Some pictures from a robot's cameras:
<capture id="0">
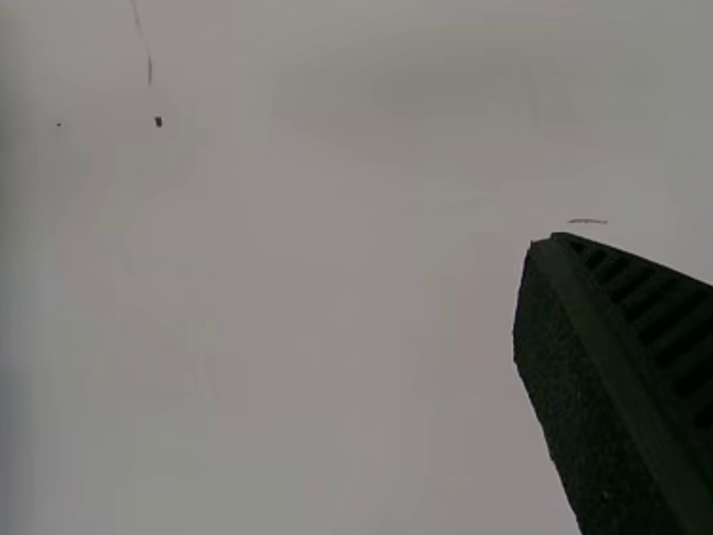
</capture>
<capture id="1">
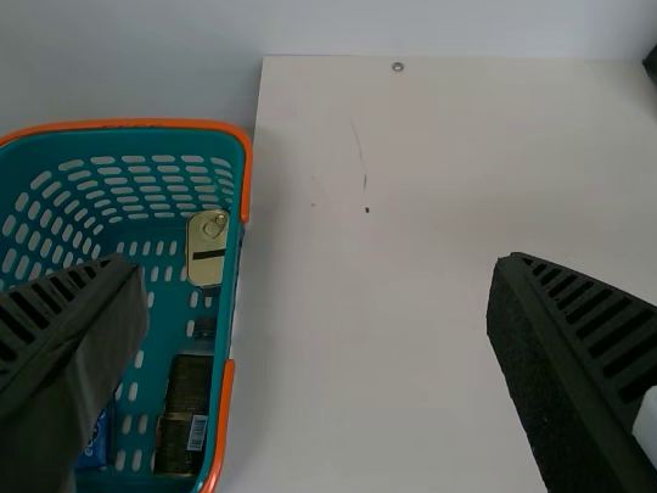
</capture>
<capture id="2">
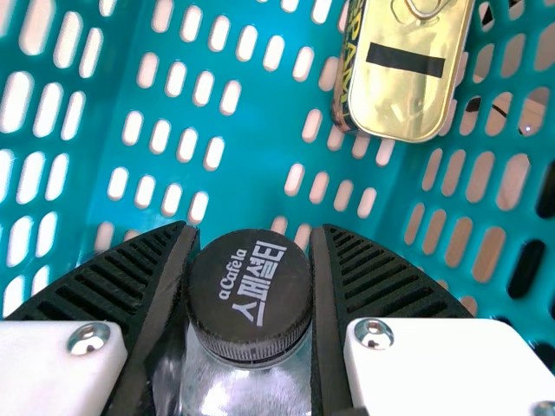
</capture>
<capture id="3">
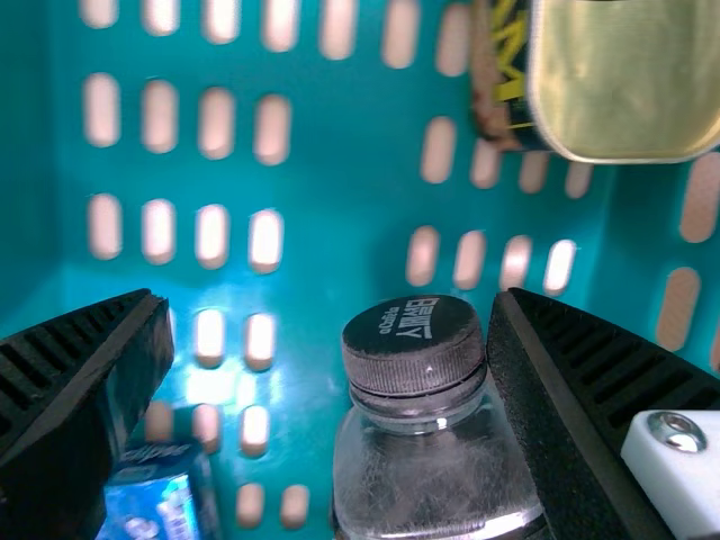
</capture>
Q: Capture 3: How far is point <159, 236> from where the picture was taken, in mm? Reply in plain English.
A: Point <159, 236> appears at a camera distance of 148 millimeters.
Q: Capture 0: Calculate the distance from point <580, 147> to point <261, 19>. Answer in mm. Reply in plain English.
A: As the crow flies, point <580, 147> to point <261, 19> is 212 millimeters.
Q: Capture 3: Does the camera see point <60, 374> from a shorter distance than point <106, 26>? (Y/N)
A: Y
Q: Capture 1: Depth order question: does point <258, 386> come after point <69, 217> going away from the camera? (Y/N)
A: N
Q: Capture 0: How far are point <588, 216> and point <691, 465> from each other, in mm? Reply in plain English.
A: distance from point <588, 216> to point <691, 465> is roughly 387 millimeters
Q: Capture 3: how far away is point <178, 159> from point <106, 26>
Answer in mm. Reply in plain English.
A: The segment joining point <106, 26> and point <178, 159> has a length of 43 millimeters.
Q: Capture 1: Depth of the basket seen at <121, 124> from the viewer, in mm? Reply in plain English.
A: The depth at the basket seen at <121, 124> is 505 millimeters.
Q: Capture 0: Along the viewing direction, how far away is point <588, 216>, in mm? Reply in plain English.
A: The camera sees point <588, 216> at a depth of 445 millimeters.
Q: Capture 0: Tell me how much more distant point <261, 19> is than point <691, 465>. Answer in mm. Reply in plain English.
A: Taking point <691, 465> as the reference, point <261, 19> is farther away by 373 millimeters.
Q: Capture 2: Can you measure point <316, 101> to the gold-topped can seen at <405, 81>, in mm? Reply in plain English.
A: The estimated distance from the gold-topped can seen at <405, 81> to point <316, 101> is 61 millimeters.
